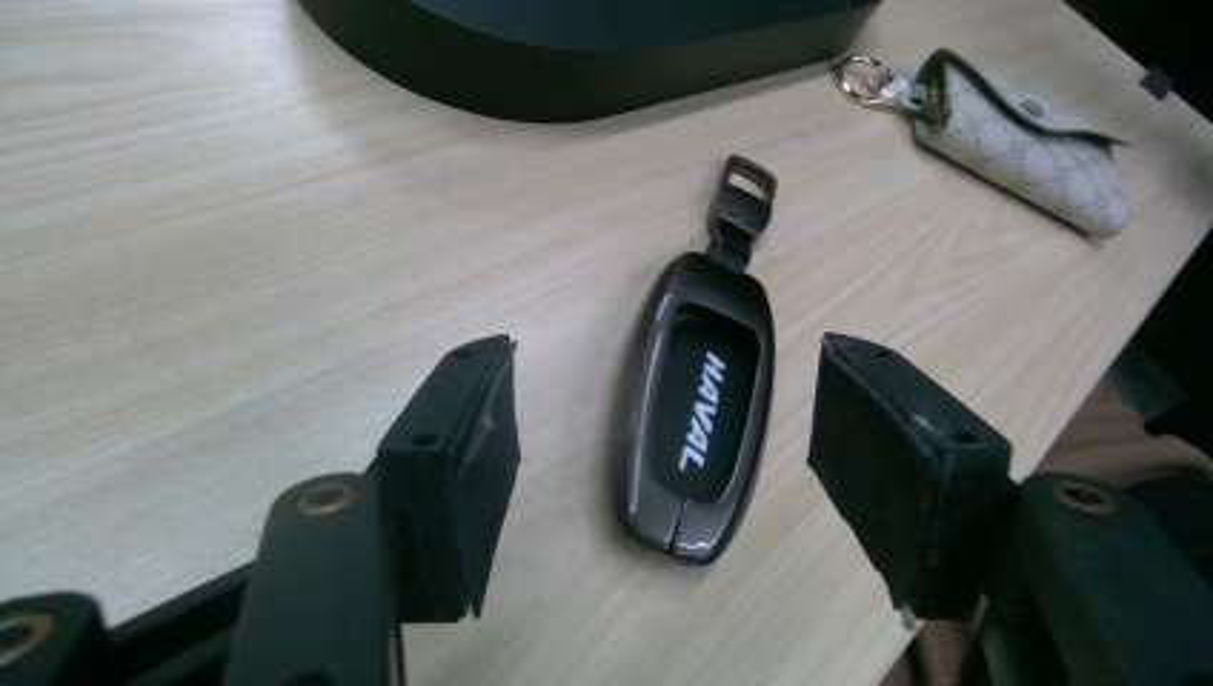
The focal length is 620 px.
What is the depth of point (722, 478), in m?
0.149
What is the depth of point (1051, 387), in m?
0.232
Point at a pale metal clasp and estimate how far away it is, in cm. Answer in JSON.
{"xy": [885, 90], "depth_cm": 29.1}
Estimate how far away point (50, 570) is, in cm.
11.1
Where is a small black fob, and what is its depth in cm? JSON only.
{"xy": [693, 404], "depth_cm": 16.0}
